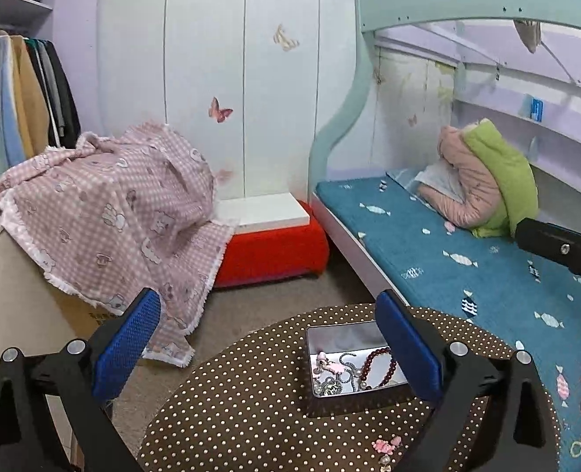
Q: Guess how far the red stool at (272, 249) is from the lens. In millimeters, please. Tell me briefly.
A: The camera is 1303 millimetres from the red stool at (272, 249).
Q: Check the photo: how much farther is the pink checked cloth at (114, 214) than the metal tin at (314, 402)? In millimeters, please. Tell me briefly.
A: The pink checked cloth at (114, 214) is farther by 342 millimetres.
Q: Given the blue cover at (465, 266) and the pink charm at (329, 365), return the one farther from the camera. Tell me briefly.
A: the blue cover
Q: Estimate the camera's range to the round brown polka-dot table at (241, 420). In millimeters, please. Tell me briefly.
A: Estimated at 257 millimetres.
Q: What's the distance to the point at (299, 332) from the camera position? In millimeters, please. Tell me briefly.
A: Its depth is about 378 millimetres.
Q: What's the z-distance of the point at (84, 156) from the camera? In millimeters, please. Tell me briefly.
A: Somewhere near 750 millimetres.
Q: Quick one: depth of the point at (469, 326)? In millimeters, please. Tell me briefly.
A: It's about 367 millimetres away.
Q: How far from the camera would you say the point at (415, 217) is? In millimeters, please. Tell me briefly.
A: Close to 1266 millimetres.
